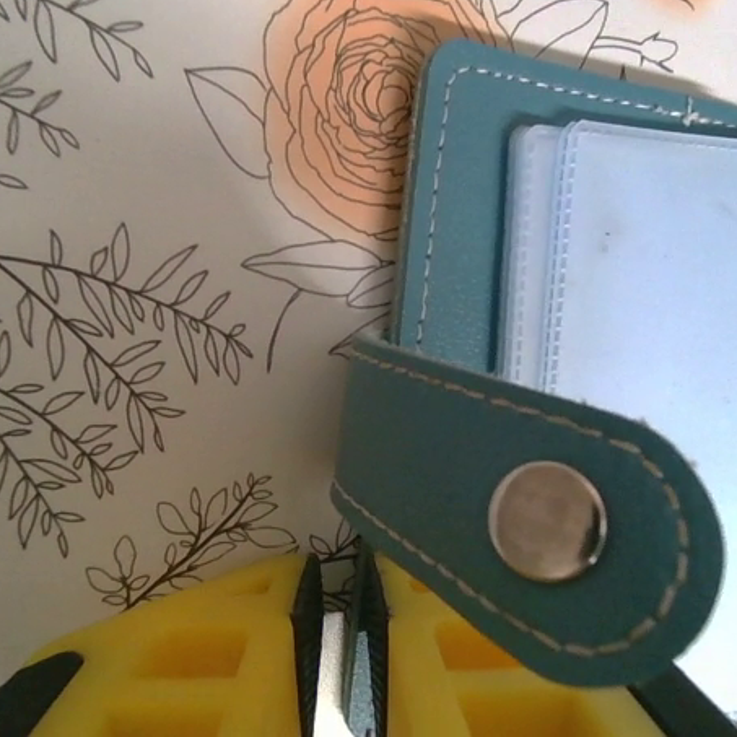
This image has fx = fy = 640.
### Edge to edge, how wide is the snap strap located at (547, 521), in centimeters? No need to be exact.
2 cm, roughly.

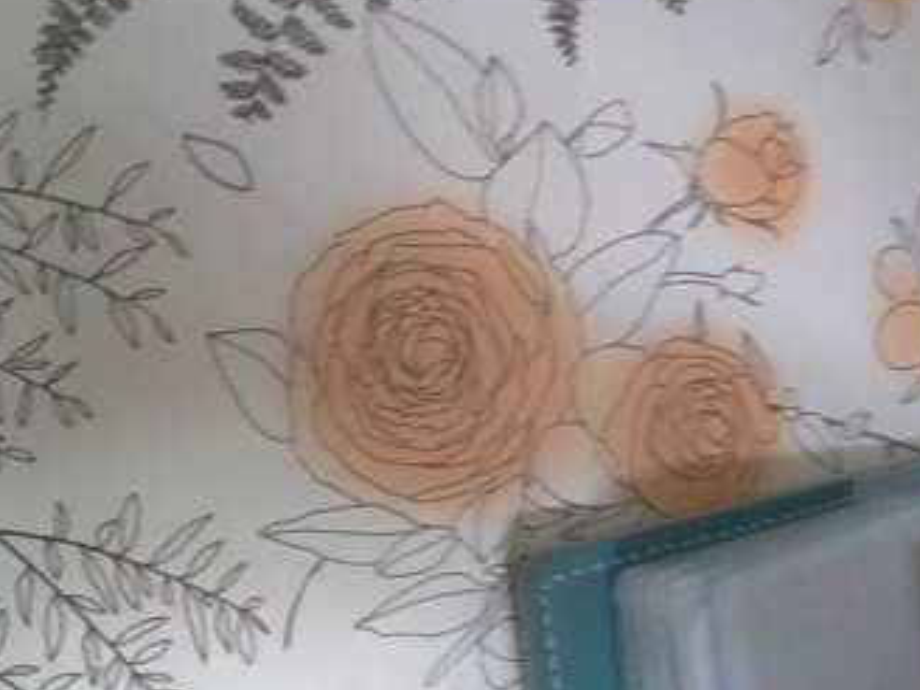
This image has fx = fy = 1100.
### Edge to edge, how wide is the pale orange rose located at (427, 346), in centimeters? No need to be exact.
4 cm, roughly.

